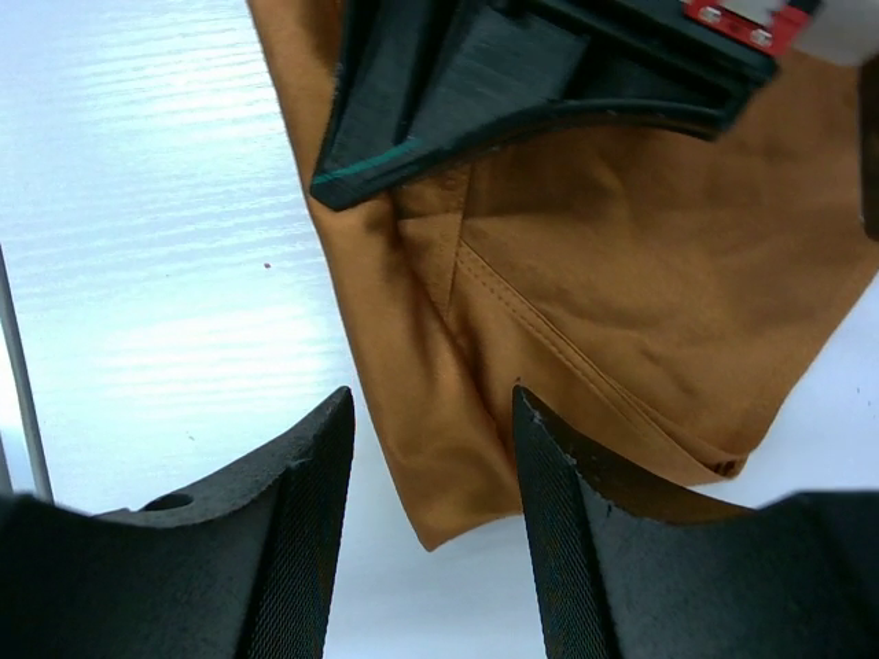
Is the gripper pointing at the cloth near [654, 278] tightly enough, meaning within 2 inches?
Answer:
No
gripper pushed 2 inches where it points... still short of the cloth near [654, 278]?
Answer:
Yes
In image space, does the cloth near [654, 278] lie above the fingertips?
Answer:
Yes
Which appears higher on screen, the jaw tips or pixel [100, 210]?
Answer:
Pixel [100, 210]
